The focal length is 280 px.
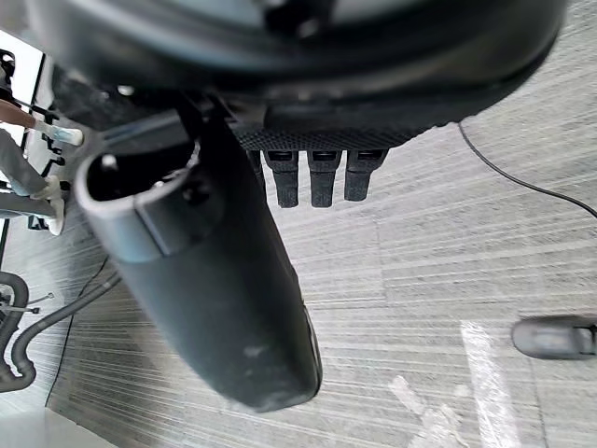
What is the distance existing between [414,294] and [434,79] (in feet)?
2.09

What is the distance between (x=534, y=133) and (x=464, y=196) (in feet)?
0.55

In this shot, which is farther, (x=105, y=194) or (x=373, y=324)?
(x=373, y=324)

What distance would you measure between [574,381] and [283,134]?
654mm

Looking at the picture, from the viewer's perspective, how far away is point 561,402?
0.46 m

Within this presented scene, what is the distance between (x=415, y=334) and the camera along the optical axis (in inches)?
23.88

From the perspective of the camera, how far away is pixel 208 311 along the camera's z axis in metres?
0.07

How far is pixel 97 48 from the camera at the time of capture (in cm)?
4.2

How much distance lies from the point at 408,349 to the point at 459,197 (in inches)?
13.61

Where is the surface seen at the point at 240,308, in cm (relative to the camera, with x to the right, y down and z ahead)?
(-1.5, 1.9, 6.7)

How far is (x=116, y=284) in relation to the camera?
4.669 ft

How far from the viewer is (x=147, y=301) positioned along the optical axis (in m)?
0.06

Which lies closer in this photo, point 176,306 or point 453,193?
point 176,306

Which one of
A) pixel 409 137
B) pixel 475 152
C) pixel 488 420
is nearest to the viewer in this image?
pixel 409 137

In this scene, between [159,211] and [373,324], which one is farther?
[373,324]

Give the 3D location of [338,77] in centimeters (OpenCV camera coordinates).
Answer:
(0.6, -2.5, 4.8)

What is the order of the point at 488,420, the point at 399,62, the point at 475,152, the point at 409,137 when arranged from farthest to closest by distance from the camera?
the point at 475,152 > the point at 488,420 > the point at 409,137 > the point at 399,62

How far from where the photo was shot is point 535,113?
0.55 meters

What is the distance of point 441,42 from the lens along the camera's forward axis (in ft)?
0.15

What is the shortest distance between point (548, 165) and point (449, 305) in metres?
0.33

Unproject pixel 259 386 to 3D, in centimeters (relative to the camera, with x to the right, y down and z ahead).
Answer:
(-1.3, 4.6, 8.1)

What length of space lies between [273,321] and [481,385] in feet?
2.06

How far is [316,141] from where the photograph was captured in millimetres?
86
